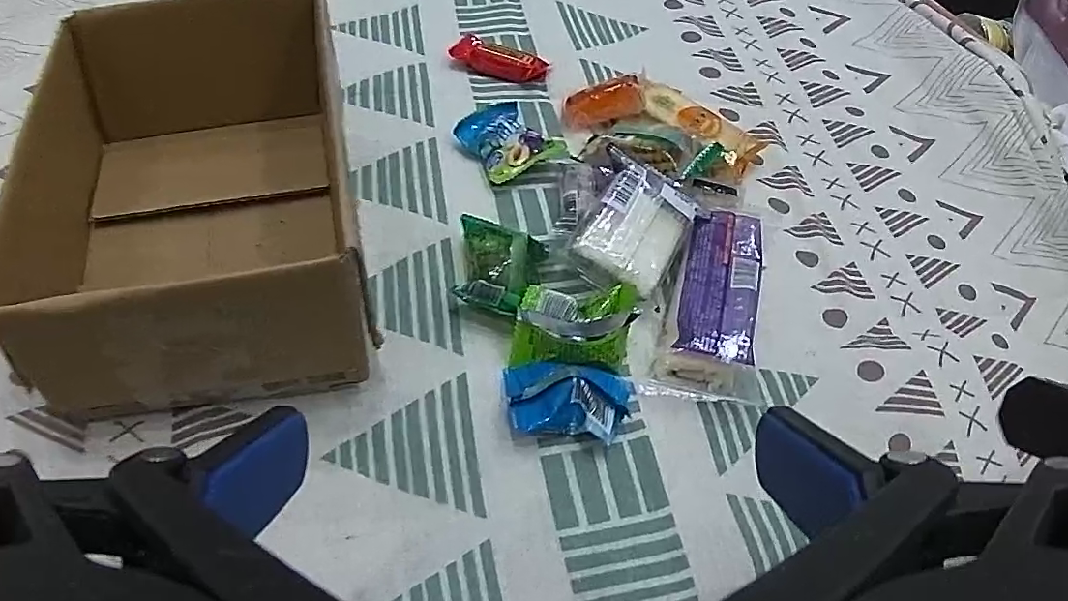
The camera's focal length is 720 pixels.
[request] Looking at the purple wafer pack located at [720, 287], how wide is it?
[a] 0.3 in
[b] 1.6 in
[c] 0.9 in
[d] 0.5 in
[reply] b
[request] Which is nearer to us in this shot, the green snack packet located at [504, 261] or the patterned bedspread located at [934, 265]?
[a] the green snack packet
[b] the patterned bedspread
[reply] a
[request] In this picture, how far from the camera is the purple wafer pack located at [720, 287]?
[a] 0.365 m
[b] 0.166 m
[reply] a
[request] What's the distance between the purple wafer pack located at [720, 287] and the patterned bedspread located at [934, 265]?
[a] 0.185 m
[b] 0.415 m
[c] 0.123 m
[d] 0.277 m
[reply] a
